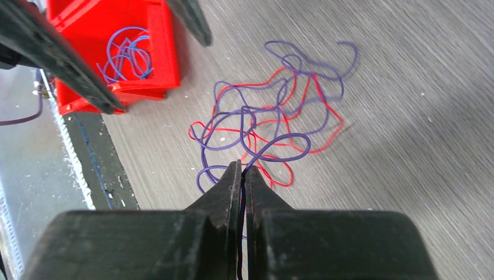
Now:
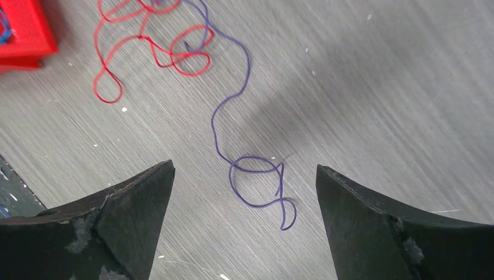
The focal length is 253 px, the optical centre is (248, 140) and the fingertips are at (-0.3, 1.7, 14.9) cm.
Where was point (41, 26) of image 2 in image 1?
[173, 67]
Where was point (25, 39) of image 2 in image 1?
[159, 75]
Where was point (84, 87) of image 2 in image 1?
[193, 116]
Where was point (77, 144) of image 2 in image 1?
[178, 165]
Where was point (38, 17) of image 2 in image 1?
[173, 61]
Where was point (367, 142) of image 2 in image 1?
out of view
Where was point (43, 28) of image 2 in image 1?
[174, 68]
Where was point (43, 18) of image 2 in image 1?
[176, 61]
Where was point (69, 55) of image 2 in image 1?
[187, 89]
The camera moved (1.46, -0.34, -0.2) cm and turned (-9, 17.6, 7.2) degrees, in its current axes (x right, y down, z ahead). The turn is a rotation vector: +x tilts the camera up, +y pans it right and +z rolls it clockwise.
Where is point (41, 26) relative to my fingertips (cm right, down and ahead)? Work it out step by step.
In image 1: (173, 67)
Lens distortion: small, but the shift is too small to rely on once the turn is undone
Depth: about 24.4 cm
Right of the camera: about -20.3 cm
Down from the camera: about -11.2 cm
From the fingertips = (right, down, depth) - fingertips = (-20.3, -11.2, 24.4) - (-0.3, 1.7, 14.9) = (-20.0, -12.9, 9.5) cm
Between the fingers? no
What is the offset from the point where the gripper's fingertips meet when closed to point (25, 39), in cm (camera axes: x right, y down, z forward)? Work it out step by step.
In image 1: (159, 75)
Lens distortion: small, but the shift is too small to rely on once the turn is undone
Depth: about 23.8 cm
Right of the camera: about -21.3 cm
Down from the camera: about -9.7 cm
From the fingertips = (right, down, depth) - fingertips = (-21.3, -9.7, 23.8) - (-0.3, 1.7, 14.9) = (-21.0, -11.4, 8.9) cm
Between the fingers? no
